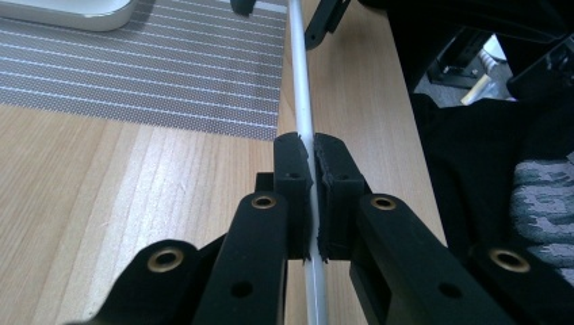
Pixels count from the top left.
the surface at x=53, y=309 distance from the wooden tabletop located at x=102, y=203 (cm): 5.5
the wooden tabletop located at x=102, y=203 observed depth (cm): 16.7
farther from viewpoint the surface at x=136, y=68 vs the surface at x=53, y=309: surface at x=136, y=68
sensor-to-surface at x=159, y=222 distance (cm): 16.7
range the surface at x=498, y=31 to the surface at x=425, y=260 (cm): 39.2
